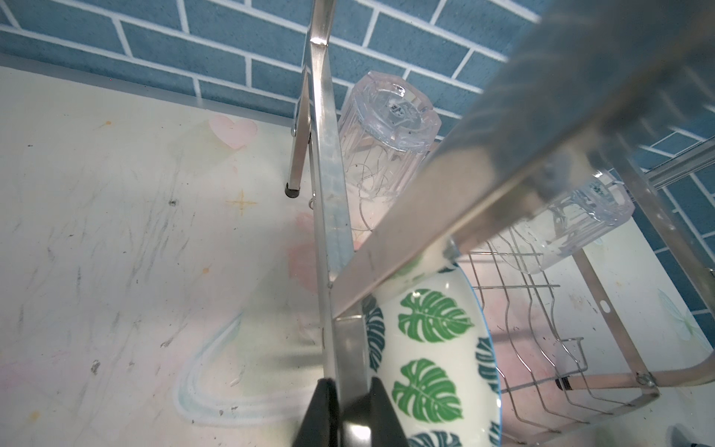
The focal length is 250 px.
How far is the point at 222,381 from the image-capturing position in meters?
0.197

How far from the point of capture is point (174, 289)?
213 mm

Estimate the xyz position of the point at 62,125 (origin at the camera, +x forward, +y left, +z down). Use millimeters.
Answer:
(240, 273, -107)

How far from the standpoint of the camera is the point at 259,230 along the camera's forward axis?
0.258m

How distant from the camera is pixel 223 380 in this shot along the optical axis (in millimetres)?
198

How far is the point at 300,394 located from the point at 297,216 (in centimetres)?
16.1

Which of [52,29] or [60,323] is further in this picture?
[52,29]

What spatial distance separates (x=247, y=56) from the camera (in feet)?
0.950

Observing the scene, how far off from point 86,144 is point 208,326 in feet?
0.674

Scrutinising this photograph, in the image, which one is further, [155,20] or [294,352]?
[155,20]

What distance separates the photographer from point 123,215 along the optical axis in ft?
0.735

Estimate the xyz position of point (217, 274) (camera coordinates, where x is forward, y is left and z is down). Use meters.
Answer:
(0.228, 0.119, 0.026)

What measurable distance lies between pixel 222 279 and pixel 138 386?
3.51 inches

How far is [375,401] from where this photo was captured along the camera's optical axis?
7.8 cm

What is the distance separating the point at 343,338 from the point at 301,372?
163 mm

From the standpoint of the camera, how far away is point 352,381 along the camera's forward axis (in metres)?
0.074

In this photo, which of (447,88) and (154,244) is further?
(447,88)
